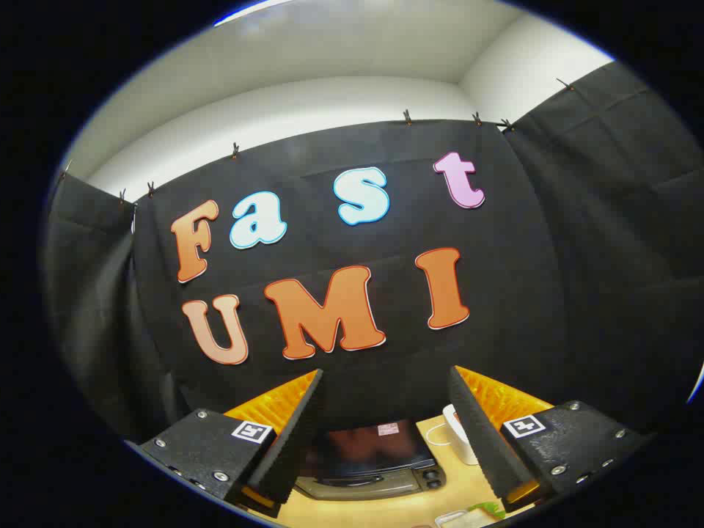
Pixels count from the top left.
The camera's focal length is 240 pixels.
- the spot at (474, 227) camera distance: 0.764 m
- farther from lens, the spot at (498, 155) or the spot at (551, 342): the spot at (498, 155)
- true distance the spot at (236, 130) to the spot at (224, 349): 1.243 m
- the spot at (224, 349) or the spot at (236, 130) in front: the spot at (224, 349)
- the spot at (498, 155) ↔ the spot at (474, 227) distance: 0.493 m
- distance between the spot at (358, 94) and the spot at (551, 342): 1.706 m
- the spot at (452, 350) vs the spot at (358, 94) farther: the spot at (358, 94)
